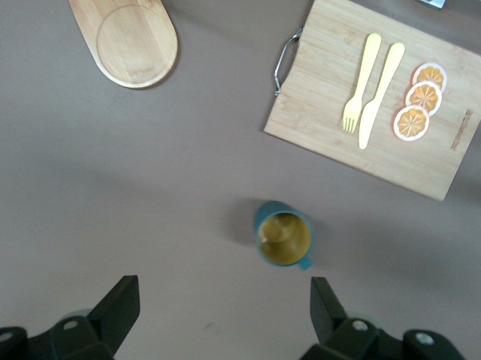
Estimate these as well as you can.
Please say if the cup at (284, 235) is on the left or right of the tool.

right

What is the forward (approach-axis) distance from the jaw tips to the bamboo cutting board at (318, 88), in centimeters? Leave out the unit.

32.3

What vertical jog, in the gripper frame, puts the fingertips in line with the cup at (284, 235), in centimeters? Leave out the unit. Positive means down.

+5.9

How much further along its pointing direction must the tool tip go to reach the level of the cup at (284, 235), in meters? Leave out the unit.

0.336

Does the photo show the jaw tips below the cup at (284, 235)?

yes

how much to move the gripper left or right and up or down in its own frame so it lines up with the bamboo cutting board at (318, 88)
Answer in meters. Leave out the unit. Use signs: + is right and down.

[+0.132, -0.189]

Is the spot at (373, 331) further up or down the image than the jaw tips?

down

